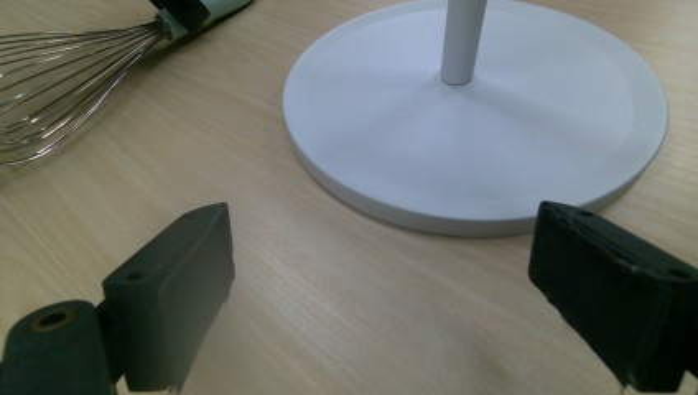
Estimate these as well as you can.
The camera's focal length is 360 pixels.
<question>Work out how far point (185, 129) is from the camera's viewpoint. No need to be exact.</question>
<answer>23 cm</answer>
<question>I'd like to know which is nearer the camera: point (664, 377) or point (435, 310).</question>
<answer>point (664, 377)</answer>
<question>What distance is there between point (251, 160) and point (358, 137)? No need to be exact.</question>
<answer>6 cm</answer>
